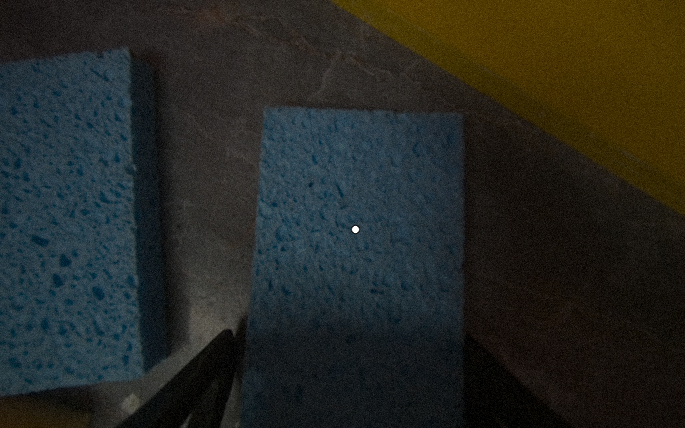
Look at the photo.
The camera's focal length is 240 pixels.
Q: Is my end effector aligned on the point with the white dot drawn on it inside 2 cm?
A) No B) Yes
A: A
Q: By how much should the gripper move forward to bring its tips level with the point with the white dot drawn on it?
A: 1.1 cm.
